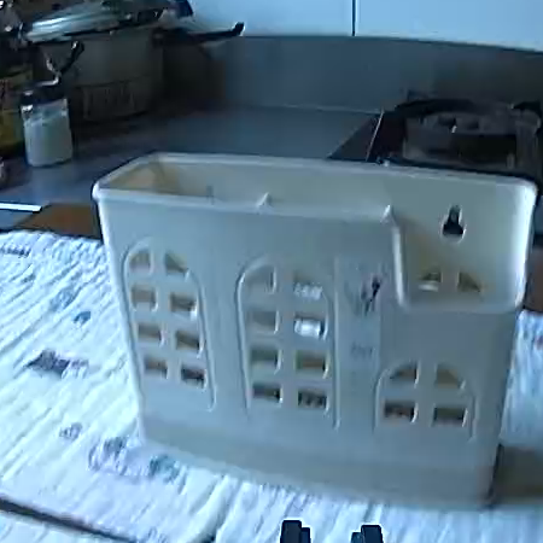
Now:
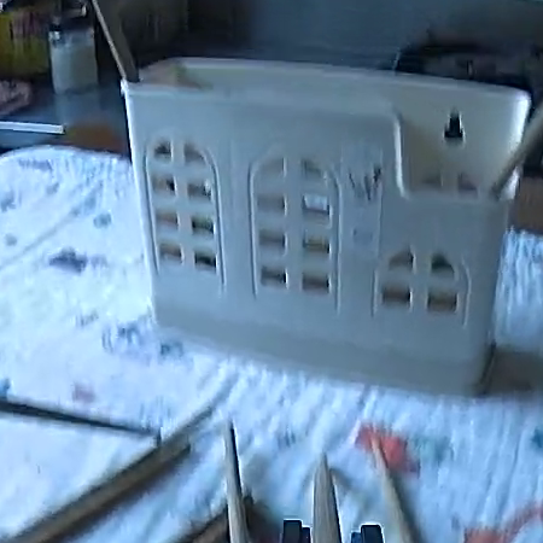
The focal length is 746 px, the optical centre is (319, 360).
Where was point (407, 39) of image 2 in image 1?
[388, 100]
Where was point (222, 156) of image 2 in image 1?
[206, 267]
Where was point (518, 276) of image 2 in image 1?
[521, 364]
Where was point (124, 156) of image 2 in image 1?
[102, 245]
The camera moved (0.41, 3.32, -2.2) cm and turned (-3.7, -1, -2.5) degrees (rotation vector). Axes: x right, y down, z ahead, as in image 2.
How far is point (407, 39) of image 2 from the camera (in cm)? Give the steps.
In image 1: (388, 100)
Lens distortion: too large to triangulate
Depth: about 109.5 cm
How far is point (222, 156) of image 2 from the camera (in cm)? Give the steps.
In image 1: (206, 267)
Lens distortion: too large to triangulate
Depth: about 33.8 cm
